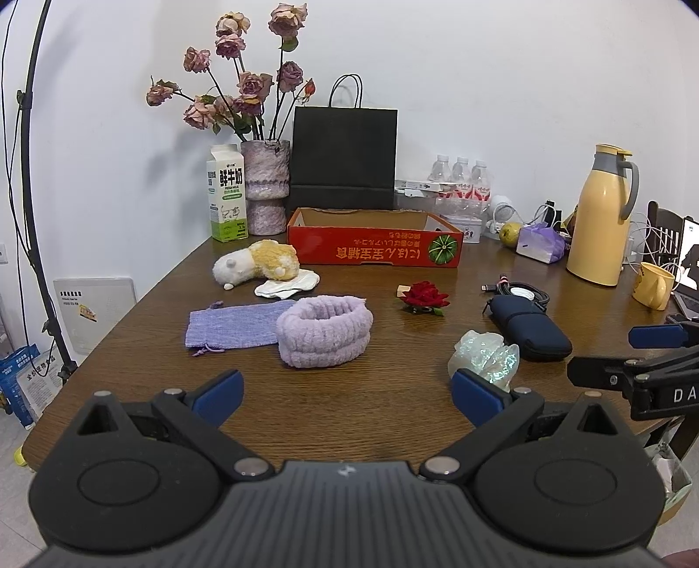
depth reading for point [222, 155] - 26.3 inches.
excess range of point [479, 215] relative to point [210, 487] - 32.4 inches.
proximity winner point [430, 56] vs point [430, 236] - Point [430, 236].
